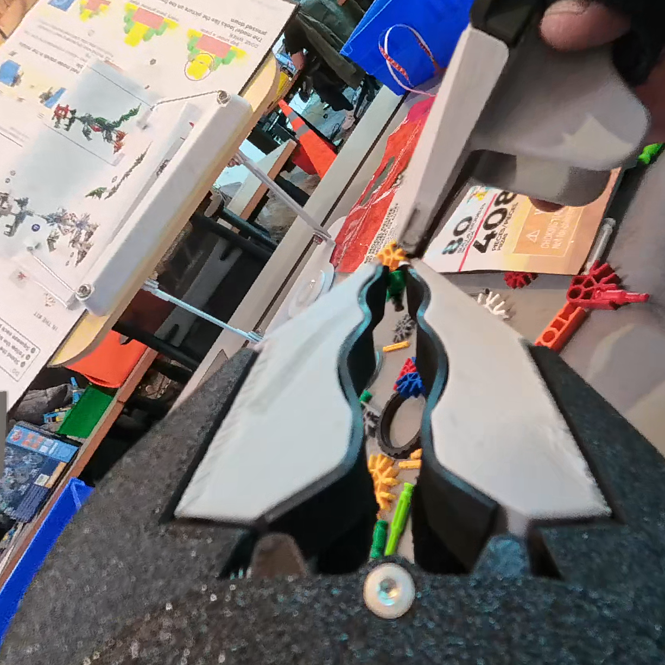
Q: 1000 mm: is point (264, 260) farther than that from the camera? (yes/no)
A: yes
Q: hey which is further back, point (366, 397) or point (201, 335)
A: For point (366, 397) versus point (201, 335), the deeper object is point (201, 335).
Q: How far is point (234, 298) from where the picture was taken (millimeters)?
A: From where the picture was taken, point (234, 298) is about 1596 mm away.
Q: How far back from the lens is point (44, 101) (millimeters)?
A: The camera is separated from point (44, 101) by 455 mm.
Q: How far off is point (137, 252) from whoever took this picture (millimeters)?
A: The distance between the lens and point (137, 252) is 375 mm.
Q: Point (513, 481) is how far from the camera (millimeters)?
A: The distance between the lens and point (513, 481) is 65 mm.
